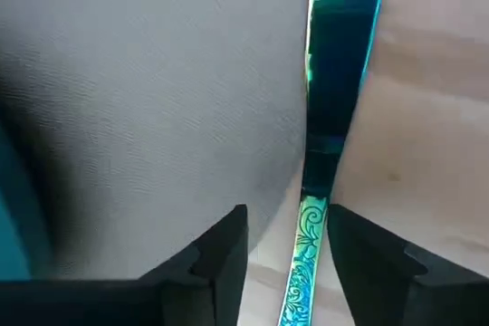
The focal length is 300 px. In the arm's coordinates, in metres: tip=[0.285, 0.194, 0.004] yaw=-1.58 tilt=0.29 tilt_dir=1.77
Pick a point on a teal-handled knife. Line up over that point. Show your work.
Teal-handled knife: pixel (316, 191)
Spot straight below the gripper: (293, 200)
Gap right in the image: about 0.009 m
Gap up in the image: about 0.005 m
Image right, in the arm's axes = (cos(yaw), sin(yaw)) = (cos(-1.58), sin(-1.58)) = (-0.009, -1.000)
Image up, in the arm's axes = (-sin(yaw), cos(yaw)) = (1.000, -0.009)
Move = gap right * image right + gap up * image up = 0.009 * (-0.009, -1.000) + 0.005 * (1.000, -0.009) = (0.005, -0.009) m
Goal = tip + move = (0.285, 0.194) + (0.005, -0.009) = (0.290, 0.185) m
Length of the move = sqrt(0.005^2 + (-0.009)^2) = 0.010 m
Lined up already (within 0.02 m)? 0.010 < 0.02, so yes
